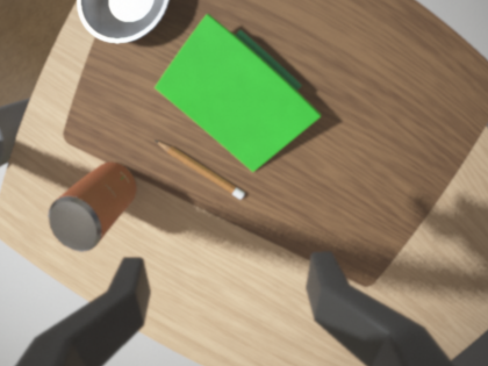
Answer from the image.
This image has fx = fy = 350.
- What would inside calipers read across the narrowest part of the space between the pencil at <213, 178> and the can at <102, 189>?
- 5.4 cm
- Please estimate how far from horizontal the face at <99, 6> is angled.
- 41°
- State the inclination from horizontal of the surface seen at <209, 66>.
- 22°
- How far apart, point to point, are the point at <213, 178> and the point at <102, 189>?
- 13.3 cm
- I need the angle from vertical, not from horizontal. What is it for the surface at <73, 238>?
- 90°
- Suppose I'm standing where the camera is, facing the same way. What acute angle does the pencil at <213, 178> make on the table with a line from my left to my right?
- 34°
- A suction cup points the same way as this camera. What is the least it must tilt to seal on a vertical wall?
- 69°
